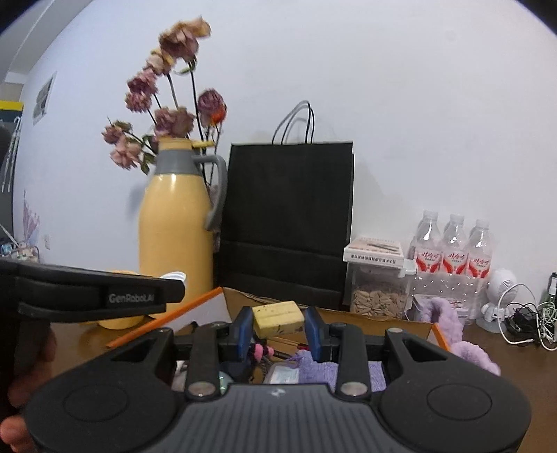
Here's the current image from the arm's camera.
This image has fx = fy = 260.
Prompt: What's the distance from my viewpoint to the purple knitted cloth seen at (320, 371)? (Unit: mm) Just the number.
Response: 207

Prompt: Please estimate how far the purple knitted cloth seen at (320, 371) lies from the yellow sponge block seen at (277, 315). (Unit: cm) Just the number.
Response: 10.4

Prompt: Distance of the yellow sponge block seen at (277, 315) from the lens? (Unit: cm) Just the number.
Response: 13.8

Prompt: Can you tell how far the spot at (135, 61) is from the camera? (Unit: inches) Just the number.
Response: 25.9

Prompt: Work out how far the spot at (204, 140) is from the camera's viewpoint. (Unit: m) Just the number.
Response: 0.454

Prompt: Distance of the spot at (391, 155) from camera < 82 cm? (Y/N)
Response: Y

